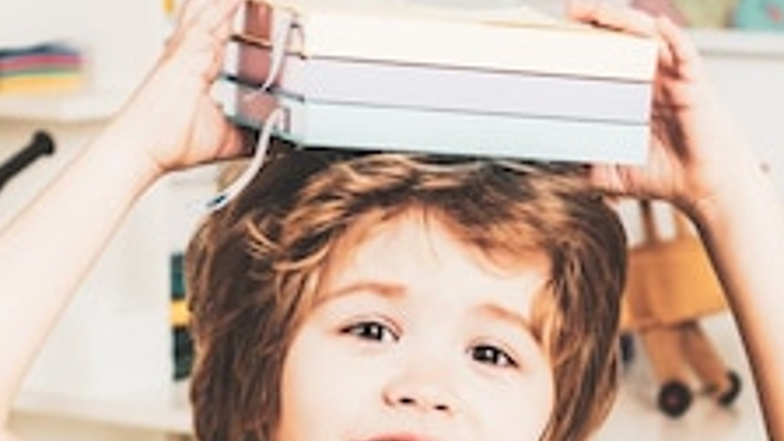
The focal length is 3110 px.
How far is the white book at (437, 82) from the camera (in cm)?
146.1
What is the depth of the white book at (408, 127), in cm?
147.2
